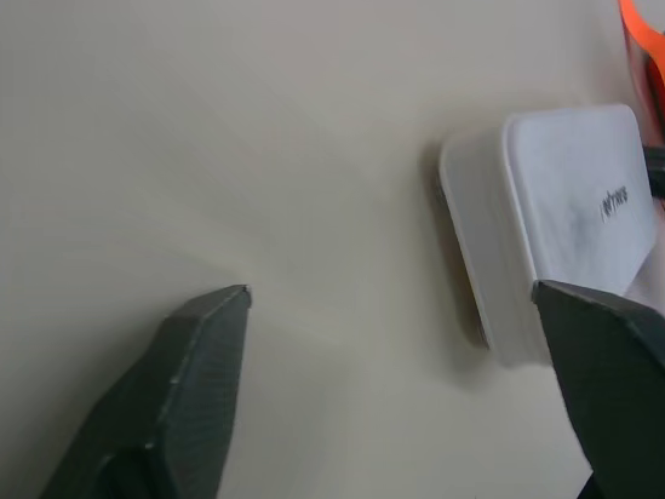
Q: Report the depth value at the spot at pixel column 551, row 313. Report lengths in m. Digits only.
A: 0.093
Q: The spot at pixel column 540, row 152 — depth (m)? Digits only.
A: 0.139
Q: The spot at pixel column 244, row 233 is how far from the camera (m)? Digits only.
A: 0.103
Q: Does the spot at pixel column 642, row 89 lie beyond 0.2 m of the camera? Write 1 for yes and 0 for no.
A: 1
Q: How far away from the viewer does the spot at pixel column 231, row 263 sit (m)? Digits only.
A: 0.101
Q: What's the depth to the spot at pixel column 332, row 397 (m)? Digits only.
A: 0.113
